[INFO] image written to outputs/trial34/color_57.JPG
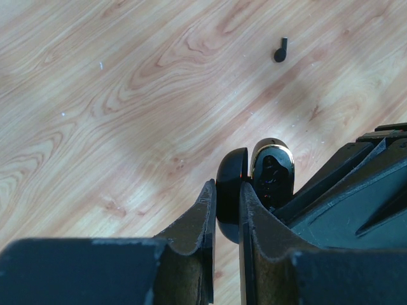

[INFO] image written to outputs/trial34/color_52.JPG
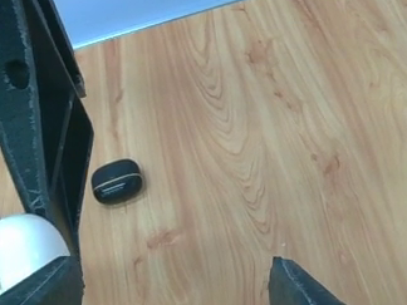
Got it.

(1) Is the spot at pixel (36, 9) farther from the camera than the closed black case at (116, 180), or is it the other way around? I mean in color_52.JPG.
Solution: the closed black case at (116, 180)
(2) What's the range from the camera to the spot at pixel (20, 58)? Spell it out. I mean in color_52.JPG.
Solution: one hundred seventy-one millimetres
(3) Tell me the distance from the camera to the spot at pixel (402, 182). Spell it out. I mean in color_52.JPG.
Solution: five hundred ten millimetres
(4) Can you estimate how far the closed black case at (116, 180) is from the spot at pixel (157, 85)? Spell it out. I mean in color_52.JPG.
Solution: one hundred fifty-five millimetres
